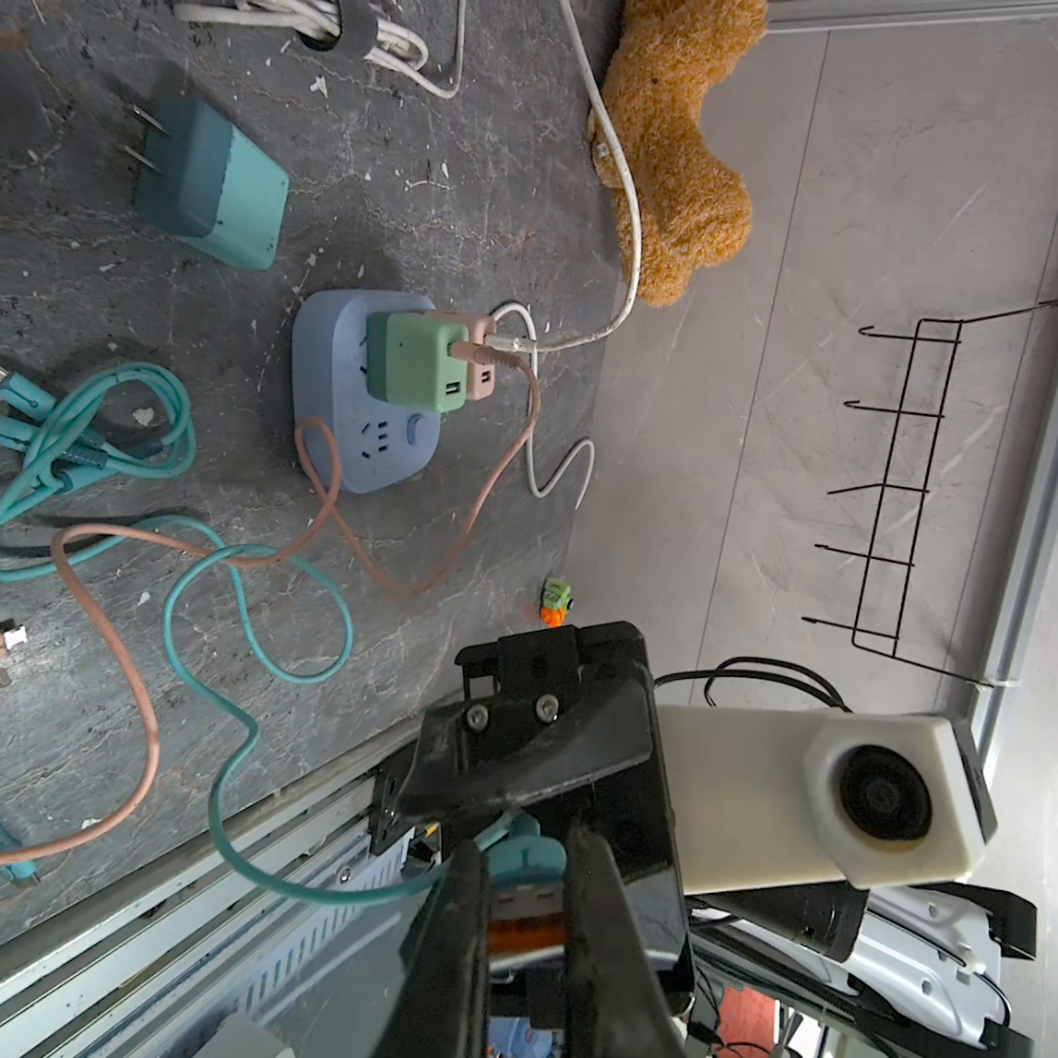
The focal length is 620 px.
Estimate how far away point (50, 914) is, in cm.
25.0
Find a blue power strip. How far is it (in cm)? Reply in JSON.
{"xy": [363, 451], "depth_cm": 32.5}
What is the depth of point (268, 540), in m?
0.32
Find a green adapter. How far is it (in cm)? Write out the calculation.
Location: (414, 369)
Endpoints: (367, 362), (465, 362)
Span in the image = 465 - 367 = 98 px
True span ≈ 5.0 cm
Distance = focal length * true span / span in the image = 620 * 5.0 / 98 = 31.6 cm
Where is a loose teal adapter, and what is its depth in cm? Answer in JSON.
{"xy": [211, 185], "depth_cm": 22.3}
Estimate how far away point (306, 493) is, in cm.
33.7
